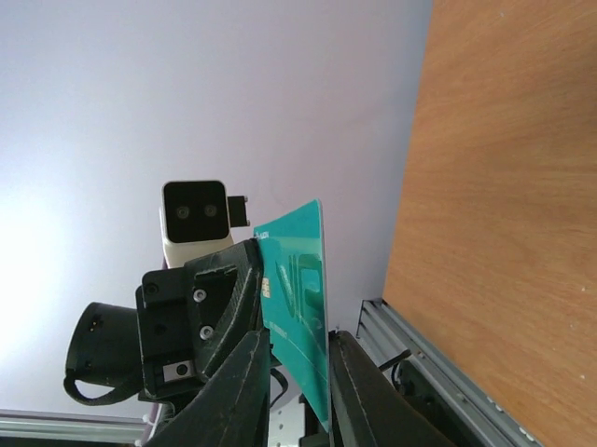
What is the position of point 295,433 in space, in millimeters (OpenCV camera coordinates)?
(-1, 226, 386)

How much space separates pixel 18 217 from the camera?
0.62 meters

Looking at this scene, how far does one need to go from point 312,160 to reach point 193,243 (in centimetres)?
46.2

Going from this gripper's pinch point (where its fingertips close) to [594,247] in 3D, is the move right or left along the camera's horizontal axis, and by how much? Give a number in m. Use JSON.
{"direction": "right", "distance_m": 0.213}

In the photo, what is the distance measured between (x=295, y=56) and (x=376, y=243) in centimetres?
37.4

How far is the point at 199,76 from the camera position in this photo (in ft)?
2.08

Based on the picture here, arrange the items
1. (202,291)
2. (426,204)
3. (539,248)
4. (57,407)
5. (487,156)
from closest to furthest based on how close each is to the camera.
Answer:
1. (202,291)
2. (539,248)
3. (487,156)
4. (426,204)
5. (57,407)

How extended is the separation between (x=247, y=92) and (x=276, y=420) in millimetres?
513

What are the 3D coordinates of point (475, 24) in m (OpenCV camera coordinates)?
(0.225, -0.247, 0.456)

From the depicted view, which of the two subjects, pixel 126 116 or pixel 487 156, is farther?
pixel 126 116

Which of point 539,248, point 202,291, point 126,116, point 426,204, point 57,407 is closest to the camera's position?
point 202,291

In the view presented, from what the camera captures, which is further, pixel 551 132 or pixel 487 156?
pixel 487 156

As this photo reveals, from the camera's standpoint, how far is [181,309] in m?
0.21

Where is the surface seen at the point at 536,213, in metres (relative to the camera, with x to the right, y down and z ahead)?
(0.209, -0.006, 0.315)

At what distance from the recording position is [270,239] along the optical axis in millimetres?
144

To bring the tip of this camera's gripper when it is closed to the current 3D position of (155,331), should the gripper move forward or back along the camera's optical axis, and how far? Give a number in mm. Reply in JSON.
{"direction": "forward", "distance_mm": 106}

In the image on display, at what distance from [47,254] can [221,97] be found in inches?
16.26

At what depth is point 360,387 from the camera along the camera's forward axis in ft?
0.21

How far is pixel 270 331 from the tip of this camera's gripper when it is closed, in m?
0.06

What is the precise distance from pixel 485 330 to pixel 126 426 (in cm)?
67.1

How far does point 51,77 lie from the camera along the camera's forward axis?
603 millimetres

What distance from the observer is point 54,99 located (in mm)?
607

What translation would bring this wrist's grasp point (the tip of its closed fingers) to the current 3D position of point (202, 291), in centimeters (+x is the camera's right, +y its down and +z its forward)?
(-5.1, 0.5, 10.4)

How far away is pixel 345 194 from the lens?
2.250 feet

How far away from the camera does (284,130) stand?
2.168ft

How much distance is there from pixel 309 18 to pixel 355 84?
141mm

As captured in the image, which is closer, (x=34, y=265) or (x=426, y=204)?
(x=426, y=204)
